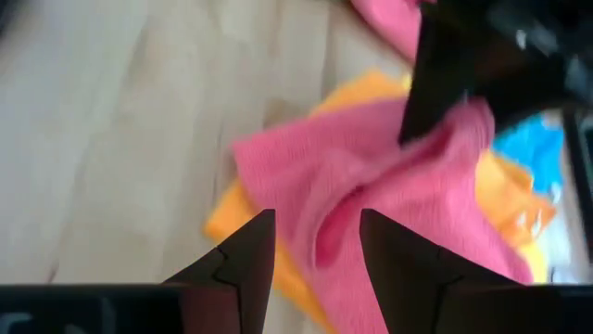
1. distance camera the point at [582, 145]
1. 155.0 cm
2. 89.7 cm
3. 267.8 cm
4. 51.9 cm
4. 51.9 cm
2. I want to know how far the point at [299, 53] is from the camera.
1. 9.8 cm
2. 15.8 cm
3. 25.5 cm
3. 25.5 cm
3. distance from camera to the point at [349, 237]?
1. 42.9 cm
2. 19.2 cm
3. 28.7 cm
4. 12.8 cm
2. 19.2 cm
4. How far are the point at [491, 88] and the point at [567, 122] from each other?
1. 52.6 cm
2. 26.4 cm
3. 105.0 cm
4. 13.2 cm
1. 52.6 cm
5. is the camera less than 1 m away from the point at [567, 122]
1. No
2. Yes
2. Yes
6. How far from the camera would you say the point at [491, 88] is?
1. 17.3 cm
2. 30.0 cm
1. 17.3 cm
